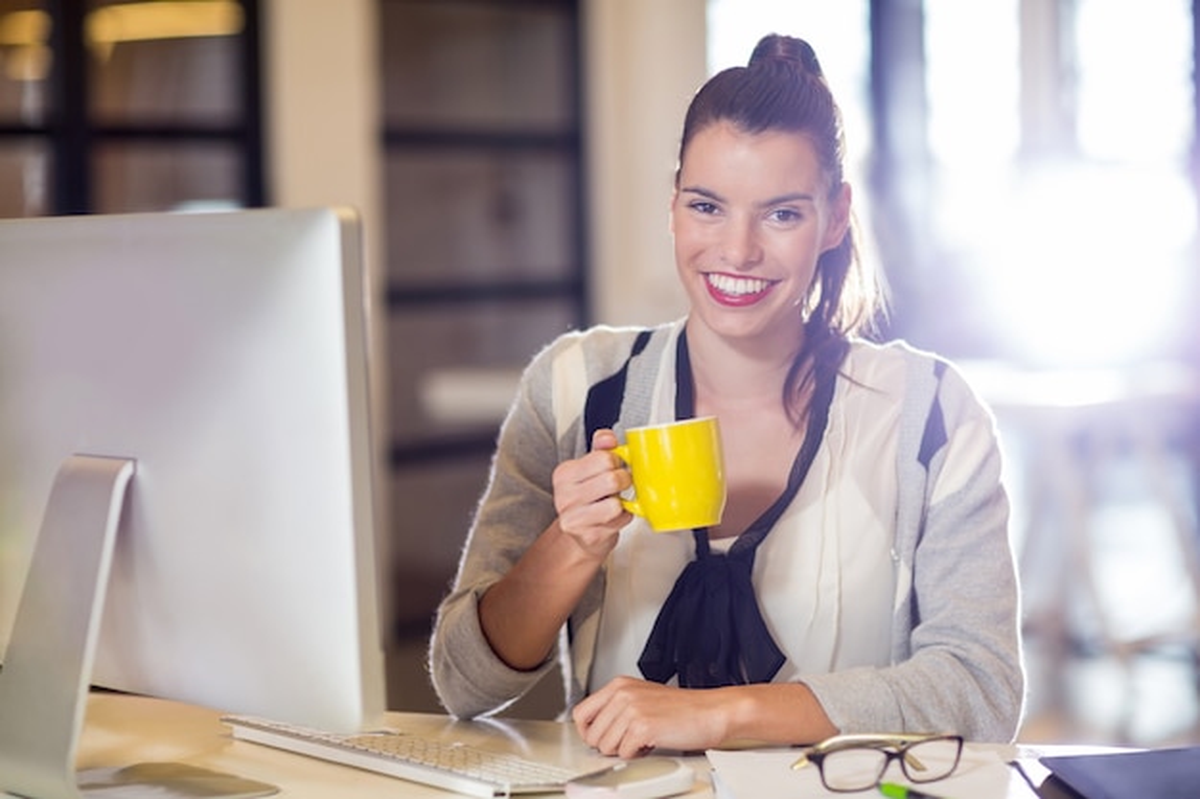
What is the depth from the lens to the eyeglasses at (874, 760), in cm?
218.4
